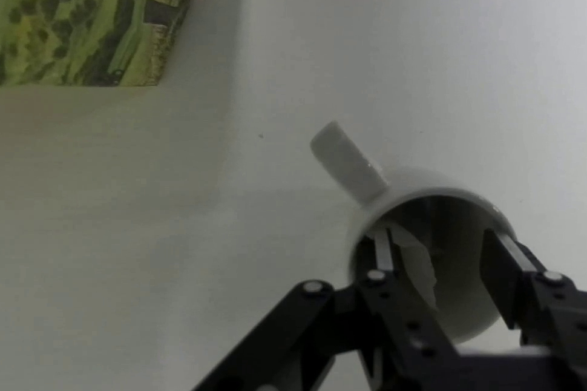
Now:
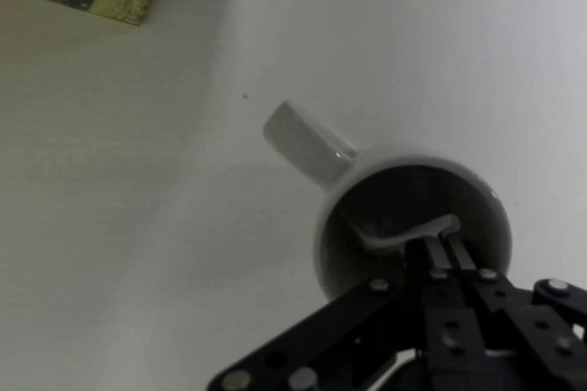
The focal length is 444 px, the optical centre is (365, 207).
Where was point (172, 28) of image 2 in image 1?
[186, 82]
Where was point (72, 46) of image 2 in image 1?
[95, 109]
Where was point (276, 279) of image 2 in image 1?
hidden
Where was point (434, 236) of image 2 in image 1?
moved
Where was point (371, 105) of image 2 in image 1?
[376, 132]
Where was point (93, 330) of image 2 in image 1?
[139, 365]
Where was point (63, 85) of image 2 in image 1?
[90, 145]
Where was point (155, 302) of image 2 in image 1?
[194, 333]
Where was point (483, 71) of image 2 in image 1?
[476, 90]
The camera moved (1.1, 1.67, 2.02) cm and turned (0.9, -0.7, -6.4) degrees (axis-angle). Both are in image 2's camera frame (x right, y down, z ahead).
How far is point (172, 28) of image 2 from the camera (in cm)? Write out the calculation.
Same point in image 1: (186, 82)
Lens distortion: small
Corrected for the turn = (186, 82) rotated by (-0.9, 0.7, 6.4) degrees = (208, 71)
Shift in y = 71 - 28 = 43 px
Pixels from centre = 71 - 207 = -136 px
Depth = (focal length · move down - pixels from centre · move ahead) / shift = (444 · 1.67 - (-136) · 2.02) / 43 = (741.48 - (-274.72)) / 43 = 1016.2 / 43 = 23.6 cm
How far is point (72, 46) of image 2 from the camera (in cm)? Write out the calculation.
Same point in image 1: (95, 109)
Lens distortion: small
Corrected for the turn = (95, 109) rotated by (-0.9, 0.7, 6.4) degrees = (115, 88)
Shift in x = 115 - 72 = 43 px
Pixels from centre = 115 - 365 = -250 px
Depth = (focal length · move right - pixels from centre · move ahead) / shift = (444 · 1.1 - (-250) · 2.02) / 43 = (488.4 - (-505)) / 43 = 993.4 / 43 = 23.1 cm
